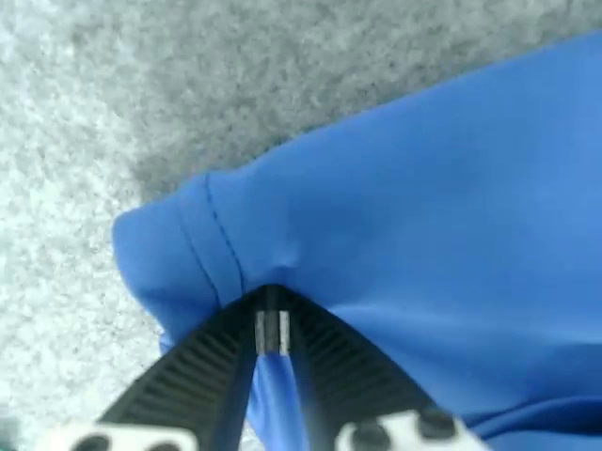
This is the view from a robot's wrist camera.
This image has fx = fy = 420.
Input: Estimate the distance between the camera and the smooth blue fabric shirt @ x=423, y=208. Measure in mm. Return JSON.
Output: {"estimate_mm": 105}
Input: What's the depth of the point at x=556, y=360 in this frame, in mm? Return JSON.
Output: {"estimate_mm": 125}
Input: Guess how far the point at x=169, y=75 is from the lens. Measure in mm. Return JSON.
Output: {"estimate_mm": 96}
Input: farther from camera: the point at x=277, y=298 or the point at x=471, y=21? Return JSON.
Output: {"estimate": "point at x=277, y=298"}
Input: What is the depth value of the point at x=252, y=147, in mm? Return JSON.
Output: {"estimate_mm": 103}
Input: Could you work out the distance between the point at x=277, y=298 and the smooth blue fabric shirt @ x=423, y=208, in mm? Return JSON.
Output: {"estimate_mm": 45}
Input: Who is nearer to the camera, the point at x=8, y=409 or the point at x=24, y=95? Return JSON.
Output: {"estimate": "point at x=24, y=95"}
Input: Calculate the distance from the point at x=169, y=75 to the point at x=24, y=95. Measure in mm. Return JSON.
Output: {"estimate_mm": 33}
